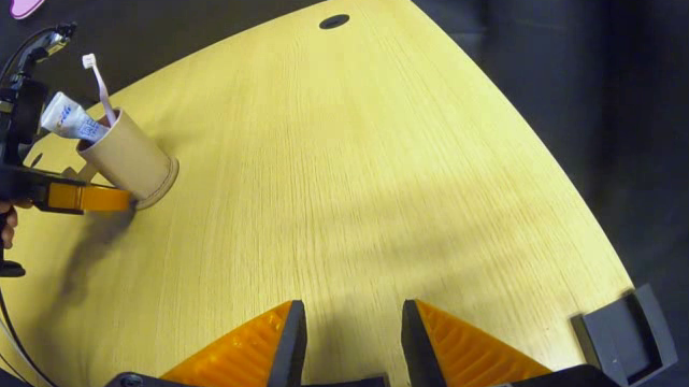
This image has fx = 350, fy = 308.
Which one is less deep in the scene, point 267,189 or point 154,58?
Point 267,189
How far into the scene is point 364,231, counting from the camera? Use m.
About 0.252m
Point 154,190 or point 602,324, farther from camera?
Point 154,190
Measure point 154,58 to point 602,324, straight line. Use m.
About 0.855m
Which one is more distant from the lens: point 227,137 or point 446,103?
Point 227,137
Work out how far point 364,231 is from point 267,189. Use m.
About 0.113m
